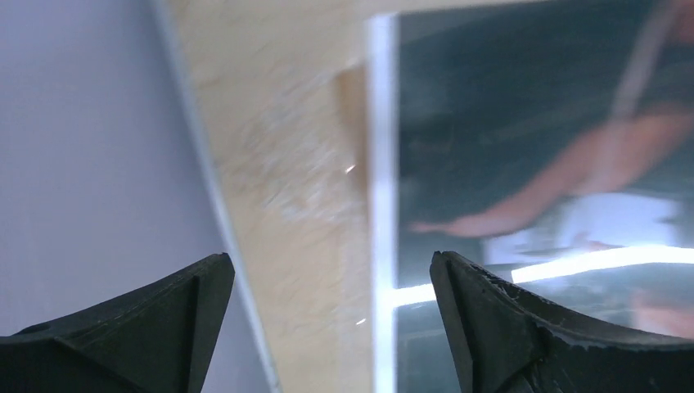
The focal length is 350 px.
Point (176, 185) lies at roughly 12 inches from the camera.
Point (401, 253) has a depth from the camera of 11 inches.
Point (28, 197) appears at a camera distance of 12 inches.
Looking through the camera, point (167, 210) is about 12 inches away.
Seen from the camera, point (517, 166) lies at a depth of 9 inches.
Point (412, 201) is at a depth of 10 inches.
